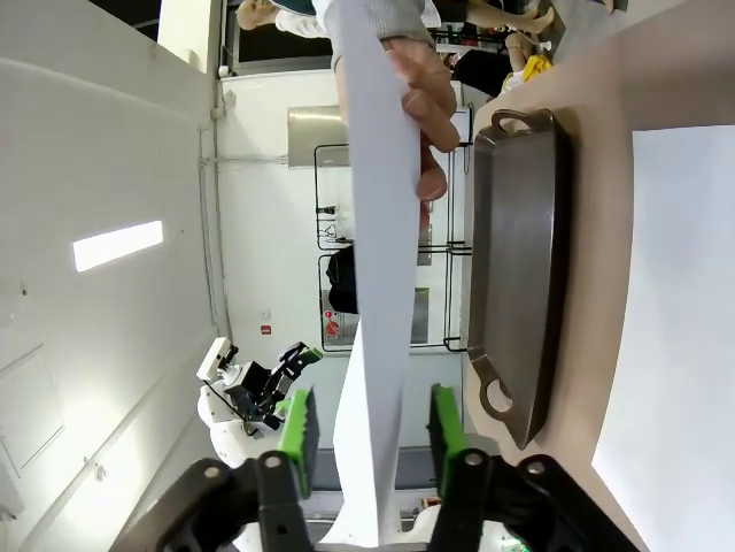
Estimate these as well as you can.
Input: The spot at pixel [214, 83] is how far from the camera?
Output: approx. 3.78m
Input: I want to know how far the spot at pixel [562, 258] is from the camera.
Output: approx. 0.39m
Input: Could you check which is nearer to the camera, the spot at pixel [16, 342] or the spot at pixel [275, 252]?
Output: the spot at pixel [16, 342]
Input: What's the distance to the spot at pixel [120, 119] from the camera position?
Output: approx. 2.30m
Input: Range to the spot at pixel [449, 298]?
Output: approx. 4.43m
